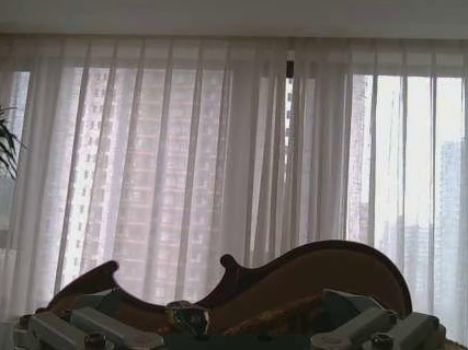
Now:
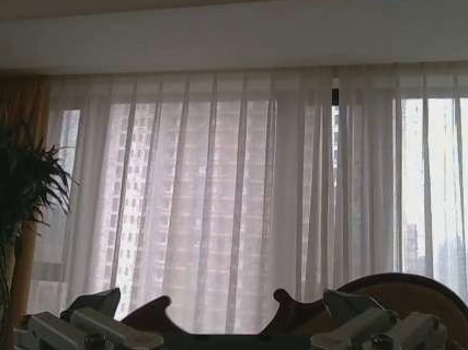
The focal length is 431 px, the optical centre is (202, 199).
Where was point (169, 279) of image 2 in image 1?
[119, 248]
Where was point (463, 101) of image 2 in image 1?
[410, 79]
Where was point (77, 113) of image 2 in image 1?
[26, 74]
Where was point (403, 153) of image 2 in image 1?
[352, 127]
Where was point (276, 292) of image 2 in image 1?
[223, 257]
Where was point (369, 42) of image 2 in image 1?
[324, 14]
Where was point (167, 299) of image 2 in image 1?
[114, 264]
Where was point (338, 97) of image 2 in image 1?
[292, 70]
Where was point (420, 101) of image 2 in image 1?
[370, 77]
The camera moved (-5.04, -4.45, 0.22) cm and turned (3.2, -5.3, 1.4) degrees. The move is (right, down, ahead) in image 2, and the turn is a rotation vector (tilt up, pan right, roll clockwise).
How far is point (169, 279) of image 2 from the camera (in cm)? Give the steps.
In image 1: (119, 248)
Lens distortion: small
Corrected for the turn = (119, 248) rotated by (-3.2, 5.3, -1.4) degrees = (161, 273)
Shift in x = 161 − 169 = -8 px, too small to triangulate
Estimated depth ≈ 266.2 cm
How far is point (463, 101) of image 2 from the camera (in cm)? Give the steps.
In image 1: (410, 79)
Lens distortion: small
Corrected for the turn = (410, 79) rotated by (-3.2, 5.3, -1.4) degrees = (455, 94)
Shift in x = 455 − 463 = -8 px, too small to triangulate
Estimated depth ≈ 249.8 cm
